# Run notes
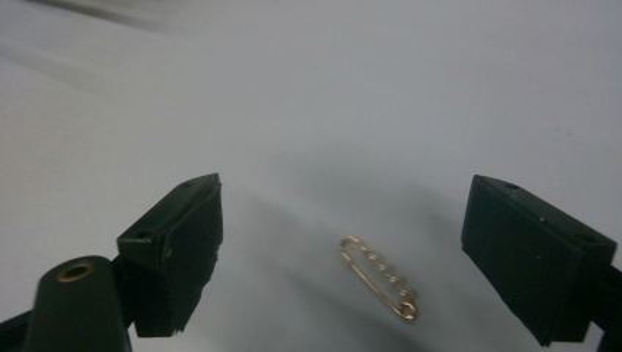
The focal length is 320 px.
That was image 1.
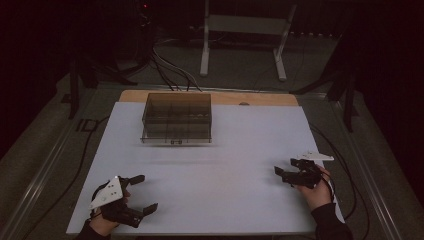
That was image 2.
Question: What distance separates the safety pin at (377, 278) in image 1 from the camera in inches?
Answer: The safety pin at (377, 278) in image 1 sits about 4.9 inches away.

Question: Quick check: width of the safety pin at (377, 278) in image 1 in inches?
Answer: About 0.5 inches, judging by the image.

